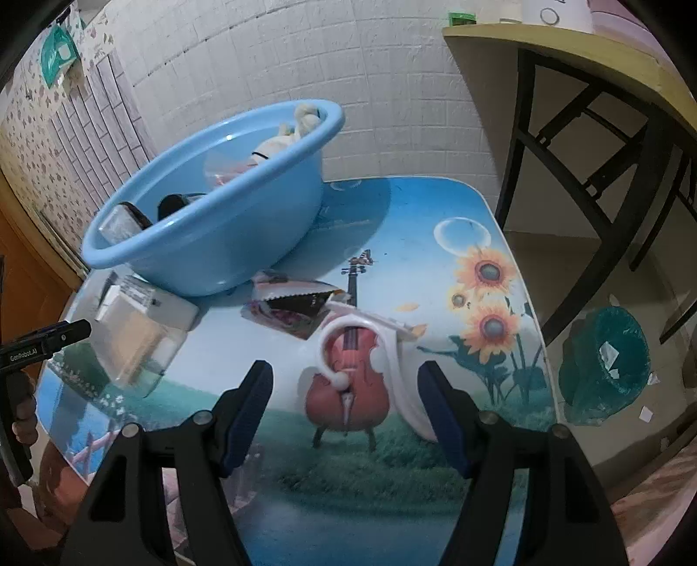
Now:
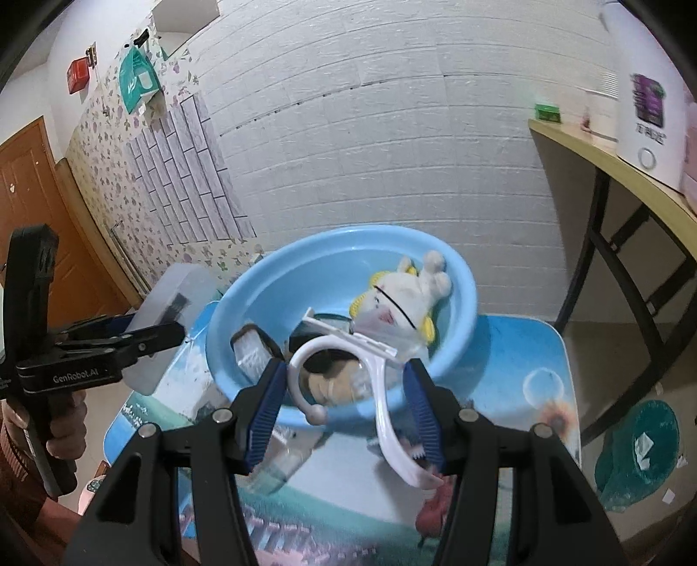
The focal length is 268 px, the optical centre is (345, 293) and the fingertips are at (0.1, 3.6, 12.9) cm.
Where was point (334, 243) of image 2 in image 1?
[216, 136]
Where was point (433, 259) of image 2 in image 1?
[302, 108]
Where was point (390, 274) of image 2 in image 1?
[268, 140]
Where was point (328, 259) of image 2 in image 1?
[212, 151]
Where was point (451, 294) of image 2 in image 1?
[318, 127]
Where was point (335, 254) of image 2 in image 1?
[217, 146]
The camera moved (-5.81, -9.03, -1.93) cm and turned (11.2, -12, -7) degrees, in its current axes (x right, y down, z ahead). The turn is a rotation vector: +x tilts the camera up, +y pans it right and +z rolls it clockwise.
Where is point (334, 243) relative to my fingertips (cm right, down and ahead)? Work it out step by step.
Match in image 1: (216, 136)
Lens distortion: too large to triangulate
Depth ≈ 34.1 cm
Right of the camera = (x − centre x) × depth / focal length = (334 − 345) × 34.1 / 268 = -1.4 cm
Down from the camera = (y − centre y) × depth / focal length = (243 − 293) × 34.1 / 268 = -6.4 cm
Offset = (right, down, depth) − fingertips = (-1.4, -6.4, 34.1) − (0.1, 3.6, 12.9) = (-1.5, -10.0, 21.2) cm
Between the fingers? no
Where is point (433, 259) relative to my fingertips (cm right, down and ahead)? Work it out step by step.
Match in image 1: (302, 108)
Lens distortion: too large to triangulate
Depth ≈ 24.0 cm
Right of the camera ≈ 8.2 cm
Down from the camera ≈ -3.2 cm
Offset = (right, down, depth) − fingertips = (8.2, -3.2, 24.0) − (0.1, 3.6, 12.9) = (8.1, -6.8, 11.1) cm
Between the fingers? no
